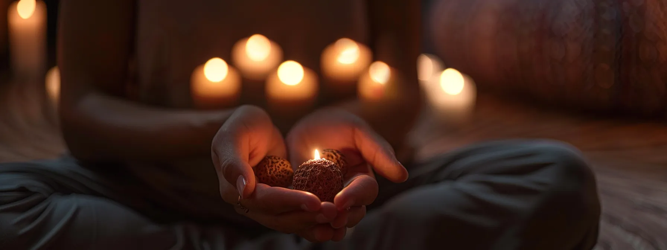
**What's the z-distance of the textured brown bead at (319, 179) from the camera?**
approximately 24.7 in

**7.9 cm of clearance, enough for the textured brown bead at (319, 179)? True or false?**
true

